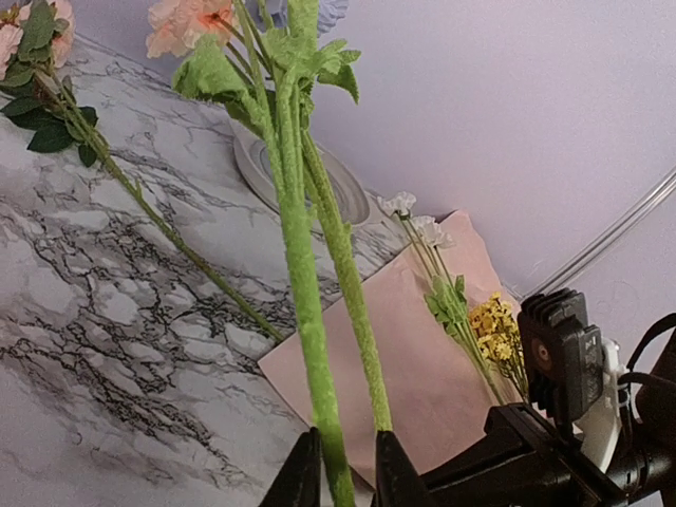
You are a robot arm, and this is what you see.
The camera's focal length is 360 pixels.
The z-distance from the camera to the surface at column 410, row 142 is 53 centimetres.
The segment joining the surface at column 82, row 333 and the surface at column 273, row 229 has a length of 20 centimetres.
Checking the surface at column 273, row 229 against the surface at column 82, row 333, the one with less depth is the surface at column 82, row 333.
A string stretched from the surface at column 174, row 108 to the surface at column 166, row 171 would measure 13 centimetres.
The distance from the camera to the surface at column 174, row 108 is 35 centimetres.
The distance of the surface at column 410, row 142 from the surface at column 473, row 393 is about 38 centimetres.
